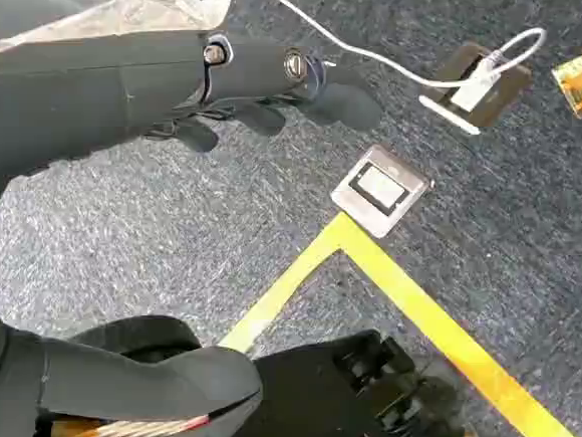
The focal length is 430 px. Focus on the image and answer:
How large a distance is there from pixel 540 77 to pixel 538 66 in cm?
1.6

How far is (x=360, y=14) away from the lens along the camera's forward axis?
2.308 ft

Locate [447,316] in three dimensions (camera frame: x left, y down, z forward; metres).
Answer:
(-0.195, 0.124, 0.554)

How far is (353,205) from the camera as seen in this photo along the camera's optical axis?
0.637 metres

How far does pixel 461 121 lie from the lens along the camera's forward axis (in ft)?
1.962

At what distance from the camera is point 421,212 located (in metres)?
0.593

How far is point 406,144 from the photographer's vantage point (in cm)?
62.4

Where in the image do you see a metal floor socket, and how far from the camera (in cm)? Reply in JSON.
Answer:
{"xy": [379, 190], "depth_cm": 62.5}

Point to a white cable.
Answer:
[368, 53]

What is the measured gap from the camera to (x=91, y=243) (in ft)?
2.785

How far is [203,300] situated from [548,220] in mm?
503

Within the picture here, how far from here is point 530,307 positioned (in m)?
0.516

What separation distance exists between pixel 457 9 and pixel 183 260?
57.3cm

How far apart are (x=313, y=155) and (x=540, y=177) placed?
1.001ft

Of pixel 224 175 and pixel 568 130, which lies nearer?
pixel 568 130

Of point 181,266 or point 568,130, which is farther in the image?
point 181,266

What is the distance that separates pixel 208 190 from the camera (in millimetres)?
756

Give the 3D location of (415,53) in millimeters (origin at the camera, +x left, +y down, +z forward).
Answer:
(-180, -240, 648)
